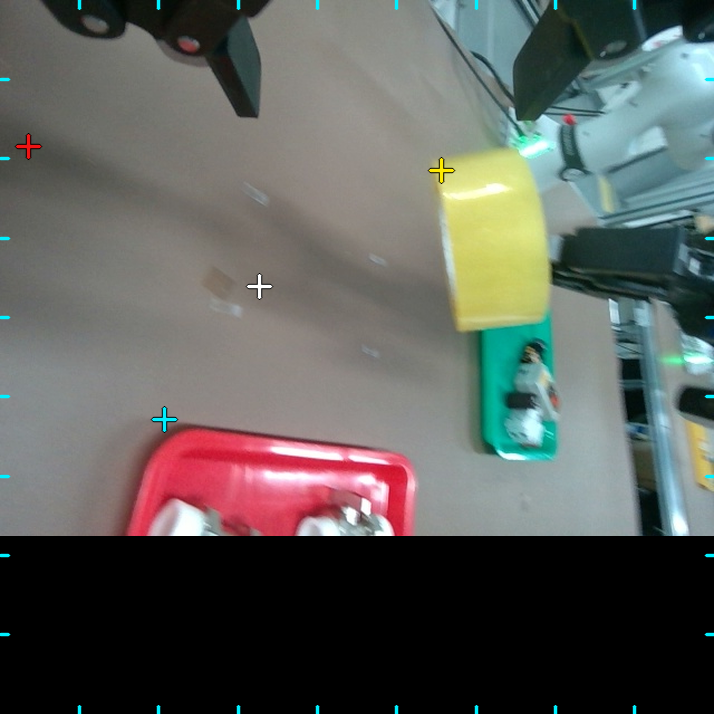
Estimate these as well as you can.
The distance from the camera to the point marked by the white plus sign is 0.456 metres.
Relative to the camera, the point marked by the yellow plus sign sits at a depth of 0.317 metres.
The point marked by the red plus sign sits 0.329 metres from the camera.
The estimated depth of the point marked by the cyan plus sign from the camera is 0.363 metres.
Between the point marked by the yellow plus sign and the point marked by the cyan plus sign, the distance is 0.304 metres.
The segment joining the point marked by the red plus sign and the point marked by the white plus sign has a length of 0.227 metres.
